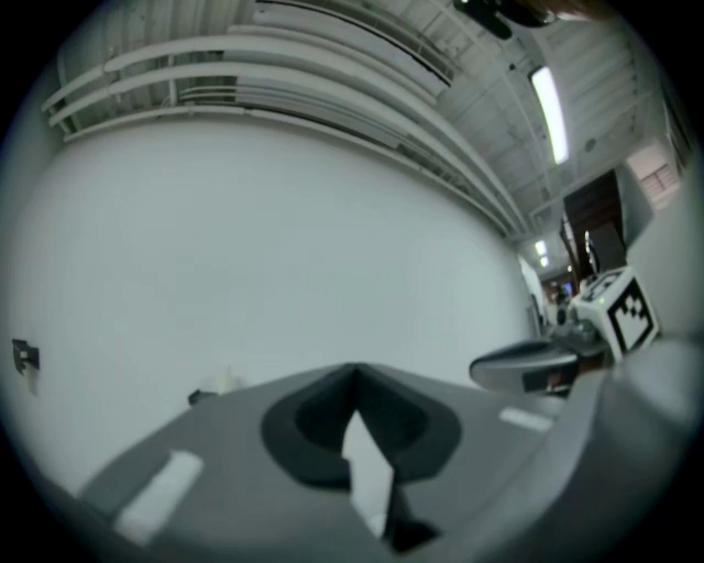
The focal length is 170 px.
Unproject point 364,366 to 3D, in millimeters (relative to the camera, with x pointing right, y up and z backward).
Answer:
(7, -57, -104)

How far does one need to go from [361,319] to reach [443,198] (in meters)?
1.594

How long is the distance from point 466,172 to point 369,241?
1.345 meters

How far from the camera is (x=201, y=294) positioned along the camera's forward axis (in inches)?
16.37

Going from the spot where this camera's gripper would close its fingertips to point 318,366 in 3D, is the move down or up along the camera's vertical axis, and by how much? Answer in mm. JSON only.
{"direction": "down", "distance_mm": 232}

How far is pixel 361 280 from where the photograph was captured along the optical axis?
703 millimetres

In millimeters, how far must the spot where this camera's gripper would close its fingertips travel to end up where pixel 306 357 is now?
477

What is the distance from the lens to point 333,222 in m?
0.734

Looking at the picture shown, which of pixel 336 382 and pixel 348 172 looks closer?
pixel 336 382

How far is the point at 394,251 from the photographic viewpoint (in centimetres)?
85.8

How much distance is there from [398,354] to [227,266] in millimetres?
750

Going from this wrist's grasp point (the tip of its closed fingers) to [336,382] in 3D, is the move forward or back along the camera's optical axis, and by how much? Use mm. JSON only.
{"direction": "back", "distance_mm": 22}

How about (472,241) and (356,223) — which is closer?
(356,223)

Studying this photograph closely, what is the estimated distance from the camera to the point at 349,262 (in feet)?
2.315

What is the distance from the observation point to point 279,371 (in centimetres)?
46.2

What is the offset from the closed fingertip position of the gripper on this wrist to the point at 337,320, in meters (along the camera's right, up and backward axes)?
(-0.069, -0.088, -0.492)

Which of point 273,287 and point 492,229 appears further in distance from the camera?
point 492,229

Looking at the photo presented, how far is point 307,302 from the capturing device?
572 millimetres

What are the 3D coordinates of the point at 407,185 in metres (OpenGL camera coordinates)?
(0.435, 0.791, -1.192)

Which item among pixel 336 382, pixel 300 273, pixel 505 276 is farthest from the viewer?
pixel 505 276

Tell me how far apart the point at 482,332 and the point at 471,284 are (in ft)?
1.301

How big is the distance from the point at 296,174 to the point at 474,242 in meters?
1.765

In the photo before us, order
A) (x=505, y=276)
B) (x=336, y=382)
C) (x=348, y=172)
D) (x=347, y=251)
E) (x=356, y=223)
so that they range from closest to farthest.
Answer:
(x=336, y=382) < (x=347, y=251) < (x=356, y=223) < (x=348, y=172) < (x=505, y=276)

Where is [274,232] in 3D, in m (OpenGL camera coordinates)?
(-0.307, 0.195, -0.590)

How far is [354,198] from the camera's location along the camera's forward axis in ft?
2.799

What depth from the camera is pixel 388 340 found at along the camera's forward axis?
26.58 inches

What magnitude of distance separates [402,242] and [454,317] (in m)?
0.579
